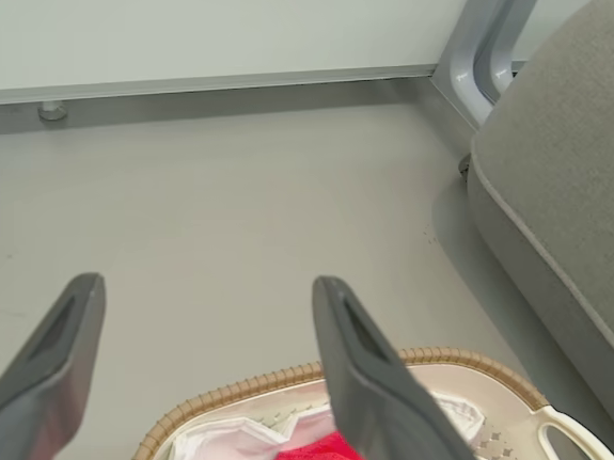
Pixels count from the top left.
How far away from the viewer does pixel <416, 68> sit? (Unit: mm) 799 mm, roughly.
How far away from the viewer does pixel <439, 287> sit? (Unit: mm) 617 mm, roughly.
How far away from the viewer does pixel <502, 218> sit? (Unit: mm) 572 mm, roughly.
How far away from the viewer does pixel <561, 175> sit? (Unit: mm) 506 mm, roughly.
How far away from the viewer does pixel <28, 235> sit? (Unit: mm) 512 mm, roughly.
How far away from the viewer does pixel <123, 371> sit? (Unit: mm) 447 mm, roughly.
